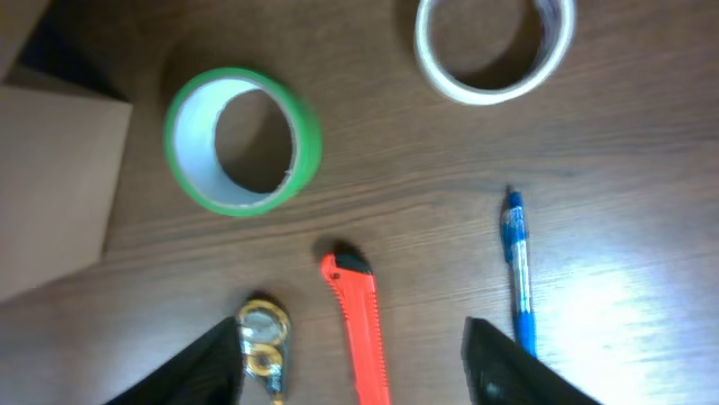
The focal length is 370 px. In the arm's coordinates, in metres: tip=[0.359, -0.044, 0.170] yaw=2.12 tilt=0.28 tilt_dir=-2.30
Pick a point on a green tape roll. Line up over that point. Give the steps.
Green tape roll: at (220, 84)
Where the gripper would land: (377, 209)
Error right in the picture ≈ -0.097 m
Error up in the picture ≈ 0.084 m
Picture right, in the arm's axes = (cos(yaw), sin(yaw)) = (cos(2.12), sin(2.12)) = (-0.522, 0.853)
Picture up, in the arm's axes = (-sin(yaw), cos(yaw)) = (-0.853, -0.522)
Move = error right · picture right + error up · picture up = -0.097 · (-0.522, 0.853) + 0.084 · (-0.853, -0.522) = (-0.021, -0.127) m
New position = tip + move = (0.359, -0.044) + (-0.021, -0.127) = (0.338, -0.171) m
Length of the move = √((-0.021)² + (-0.127)²) = 0.129 m
Already lined up (within 0.02 m)? 0.129 ≥ 0.02, so no
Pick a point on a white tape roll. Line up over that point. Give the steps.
White tape roll: at (445, 83)
Where the gripper would land: (377, 209)
Error right in the picture ≈ 0.042 m
Error up in the picture ≈ 0.086 m
Picture right, in the arm's axes = (cos(yaw), sin(yaw)) = (cos(2.12), sin(2.12)) = (-0.522, 0.853)
Picture up, in the arm's axes = (-sin(yaw), cos(yaw)) = (-0.853, -0.522)
Move = error right · picture right + error up · picture up = 0.042 · (-0.522, 0.853) + 0.086 · (-0.853, -0.522) = (-0.095, -0.009) m
New position = tip + move = (0.359, -0.044) + (-0.095, -0.009) = (0.264, -0.053) m
Length of the move = √((-0.095)² + (-0.009)²) = 0.095 m
Already lined up (within 0.02 m)? 0.095 ≥ 0.02, so no
